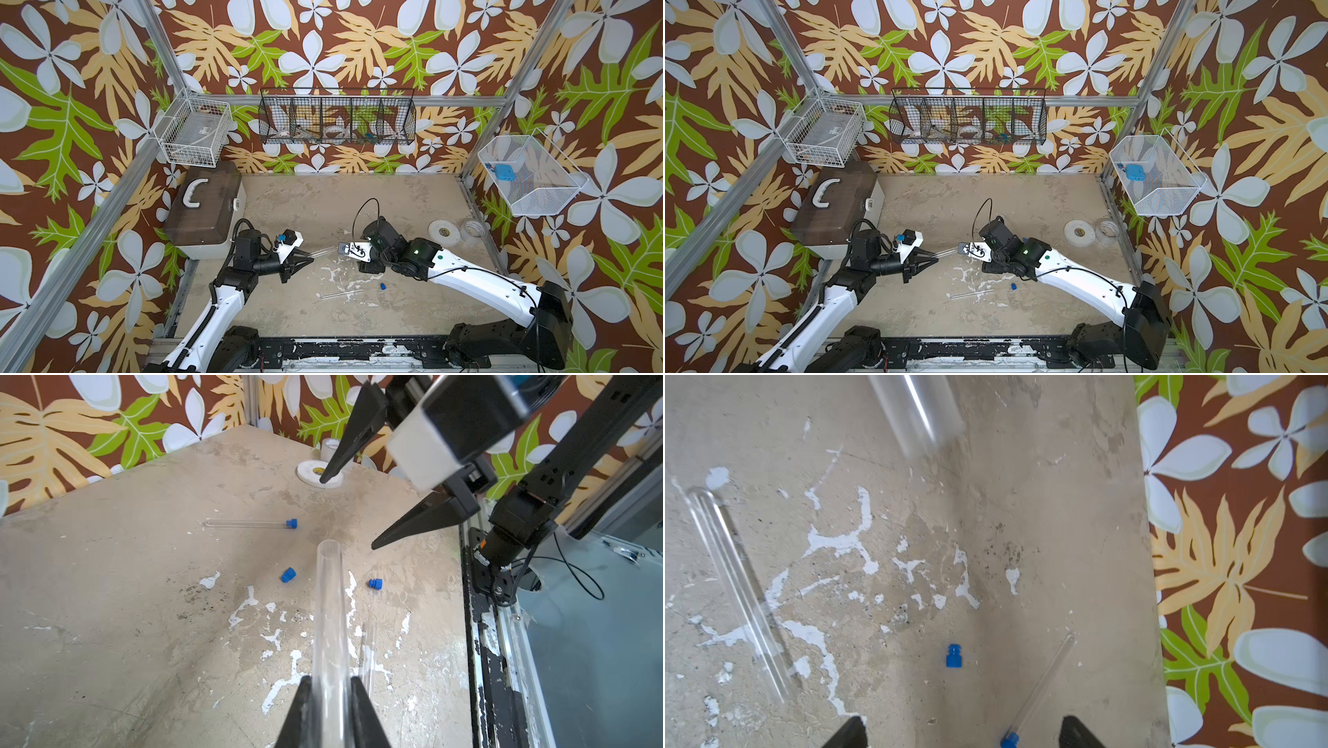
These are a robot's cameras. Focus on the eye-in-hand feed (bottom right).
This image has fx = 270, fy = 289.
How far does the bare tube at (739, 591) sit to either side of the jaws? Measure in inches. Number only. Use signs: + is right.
-6.4
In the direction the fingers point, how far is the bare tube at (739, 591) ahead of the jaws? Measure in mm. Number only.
104
